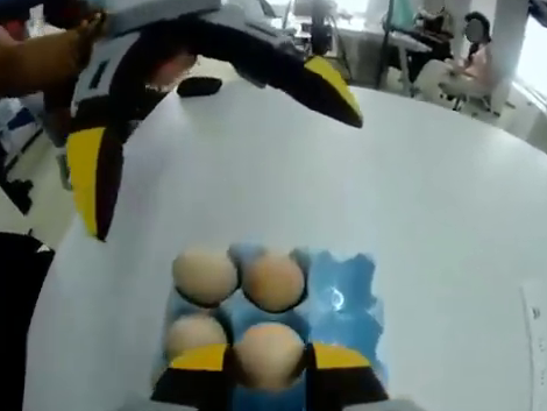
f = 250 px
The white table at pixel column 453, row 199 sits 25.0 cm from the camera.
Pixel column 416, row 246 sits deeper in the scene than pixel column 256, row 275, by 5.8 cm.
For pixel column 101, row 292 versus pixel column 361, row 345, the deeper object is pixel column 101, row 292.
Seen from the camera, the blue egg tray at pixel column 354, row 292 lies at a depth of 16.0 cm.
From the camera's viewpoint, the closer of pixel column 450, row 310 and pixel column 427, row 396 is pixel column 427, row 396.
